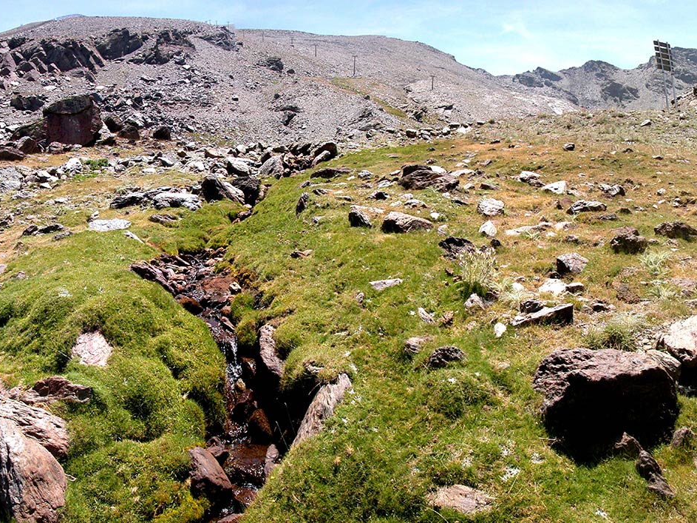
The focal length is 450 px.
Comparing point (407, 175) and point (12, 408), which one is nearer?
point (12, 408)

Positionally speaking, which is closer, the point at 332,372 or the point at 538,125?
the point at 332,372

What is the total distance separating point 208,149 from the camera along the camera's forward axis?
60.7 metres

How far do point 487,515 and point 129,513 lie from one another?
9.29 metres

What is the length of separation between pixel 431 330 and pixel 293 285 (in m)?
7.91

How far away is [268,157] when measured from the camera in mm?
56709

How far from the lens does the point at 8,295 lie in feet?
64.3

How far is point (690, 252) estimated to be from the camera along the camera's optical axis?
1790 centimetres

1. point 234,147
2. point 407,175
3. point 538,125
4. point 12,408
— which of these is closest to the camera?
point 12,408

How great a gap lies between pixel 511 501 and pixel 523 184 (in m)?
25.4

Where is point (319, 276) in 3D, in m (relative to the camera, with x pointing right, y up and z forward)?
(-1.35, -0.70, 21.43)

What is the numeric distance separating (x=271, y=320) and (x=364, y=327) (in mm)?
4757

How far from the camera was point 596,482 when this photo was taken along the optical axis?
32.6 ft

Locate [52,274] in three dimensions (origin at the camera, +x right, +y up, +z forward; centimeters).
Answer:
(-1391, -59, 2165)

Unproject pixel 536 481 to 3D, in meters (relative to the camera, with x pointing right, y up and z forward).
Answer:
(4.34, -5.06, 10.27)

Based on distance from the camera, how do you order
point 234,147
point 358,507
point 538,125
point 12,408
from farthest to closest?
point 234,147 > point 538,125 > point 12,408 > point 358,507

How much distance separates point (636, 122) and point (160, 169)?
173 ft

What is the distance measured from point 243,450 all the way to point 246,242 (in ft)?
52.9

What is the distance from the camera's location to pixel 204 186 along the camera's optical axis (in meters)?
40.5

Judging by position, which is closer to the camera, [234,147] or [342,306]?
[342,306]

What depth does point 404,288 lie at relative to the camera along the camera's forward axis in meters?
18.5

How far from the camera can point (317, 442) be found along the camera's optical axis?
1262 centimetres

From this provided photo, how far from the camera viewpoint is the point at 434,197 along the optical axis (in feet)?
94.4
